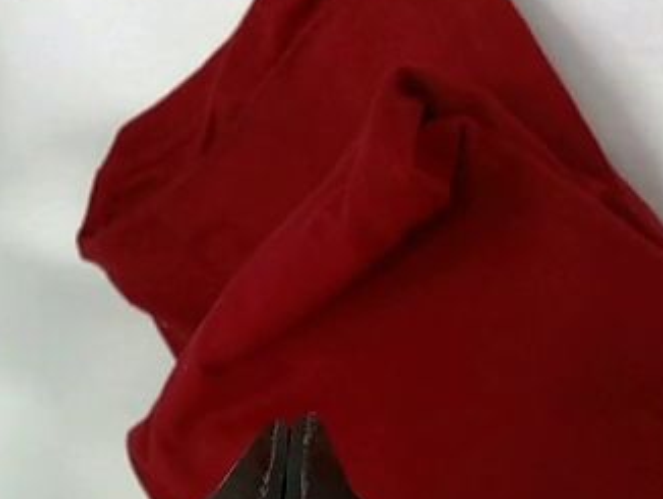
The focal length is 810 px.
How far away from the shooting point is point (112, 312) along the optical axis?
41.0cm

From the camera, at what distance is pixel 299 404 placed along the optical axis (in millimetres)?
280

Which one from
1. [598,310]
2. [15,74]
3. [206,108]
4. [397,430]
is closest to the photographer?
[598,310]

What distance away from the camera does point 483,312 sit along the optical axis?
24.5 cm

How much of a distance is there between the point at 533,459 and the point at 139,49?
27.5cm

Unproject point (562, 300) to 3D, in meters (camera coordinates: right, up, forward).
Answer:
(0.066, -0.015, 0.230)

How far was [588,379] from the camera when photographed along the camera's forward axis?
228 millimetres

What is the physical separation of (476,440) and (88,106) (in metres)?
0.28

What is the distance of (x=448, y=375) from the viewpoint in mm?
252

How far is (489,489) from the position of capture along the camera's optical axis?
0.24 meters

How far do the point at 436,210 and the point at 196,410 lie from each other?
0.404 feet

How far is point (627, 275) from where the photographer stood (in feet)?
0.71

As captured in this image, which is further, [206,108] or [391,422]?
[206,108]

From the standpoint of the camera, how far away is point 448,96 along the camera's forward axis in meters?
0.24

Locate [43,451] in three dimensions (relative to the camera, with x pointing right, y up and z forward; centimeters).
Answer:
(-16.4, -11.5, 44.7)

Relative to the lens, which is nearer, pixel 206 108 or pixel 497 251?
pixel 497 251

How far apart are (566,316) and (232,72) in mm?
175

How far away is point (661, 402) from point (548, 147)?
0.08 m

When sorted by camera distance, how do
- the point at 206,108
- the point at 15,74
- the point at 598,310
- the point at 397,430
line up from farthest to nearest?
the point at 15,74 > the point at 206,108 > the point at 397,430 > the point at 598,310

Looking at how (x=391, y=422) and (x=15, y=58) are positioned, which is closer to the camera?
(x=391, y=422)

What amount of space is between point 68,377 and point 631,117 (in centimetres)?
31.8

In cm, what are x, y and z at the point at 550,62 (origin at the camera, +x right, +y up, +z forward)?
(7.2, 6.1, 27.1)

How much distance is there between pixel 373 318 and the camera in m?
0.26
